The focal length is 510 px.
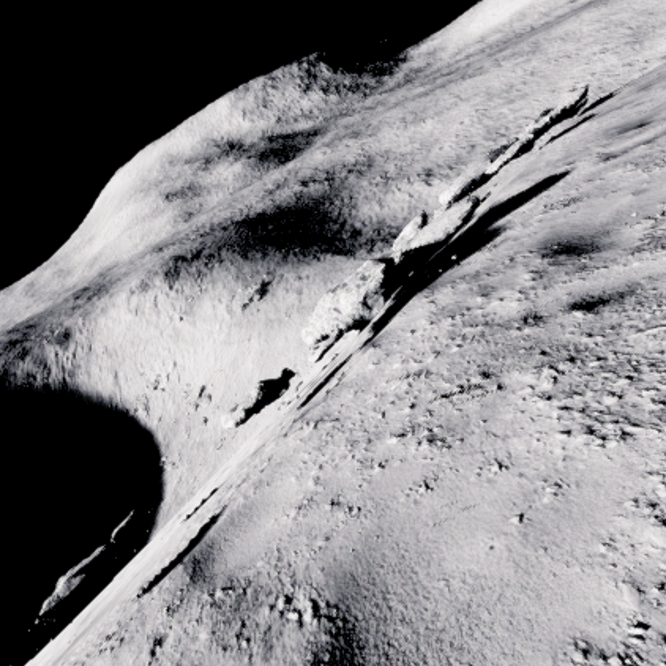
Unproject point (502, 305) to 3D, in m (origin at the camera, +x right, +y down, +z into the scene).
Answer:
(1.36, -0.20, 4.34)

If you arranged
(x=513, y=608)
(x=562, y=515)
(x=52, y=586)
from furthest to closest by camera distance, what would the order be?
(x=52, y=586), (x=562, y=515), (x=513, y=608)

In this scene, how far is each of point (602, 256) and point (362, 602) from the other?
329 cm

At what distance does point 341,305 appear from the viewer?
657cm

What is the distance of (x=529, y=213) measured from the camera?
6.61 metres

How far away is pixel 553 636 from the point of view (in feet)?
5.15

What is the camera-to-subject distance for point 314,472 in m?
3.37

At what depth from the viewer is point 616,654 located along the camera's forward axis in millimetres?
1442

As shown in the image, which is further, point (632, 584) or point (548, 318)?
point (548, 318)

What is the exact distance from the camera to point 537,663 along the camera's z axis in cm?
151

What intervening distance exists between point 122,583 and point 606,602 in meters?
6.34

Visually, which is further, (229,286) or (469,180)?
(229,286)

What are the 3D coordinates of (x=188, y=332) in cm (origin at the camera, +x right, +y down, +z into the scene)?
(-1869, 2, 6333)

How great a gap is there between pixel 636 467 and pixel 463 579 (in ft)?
2.61

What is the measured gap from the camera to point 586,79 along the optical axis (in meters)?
69.7

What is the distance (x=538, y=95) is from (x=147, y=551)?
82.7 meters

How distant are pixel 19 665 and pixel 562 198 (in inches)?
1709

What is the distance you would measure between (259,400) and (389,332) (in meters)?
1.78

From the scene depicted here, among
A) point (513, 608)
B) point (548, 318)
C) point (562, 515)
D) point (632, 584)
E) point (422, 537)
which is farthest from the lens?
point (548, 318)

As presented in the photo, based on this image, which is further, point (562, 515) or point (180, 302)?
point (180, 302)

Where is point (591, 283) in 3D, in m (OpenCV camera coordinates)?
(1.79, -0.33, 3.83)

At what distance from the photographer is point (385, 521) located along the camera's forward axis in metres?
2.50

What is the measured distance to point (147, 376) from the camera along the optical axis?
6279 cm
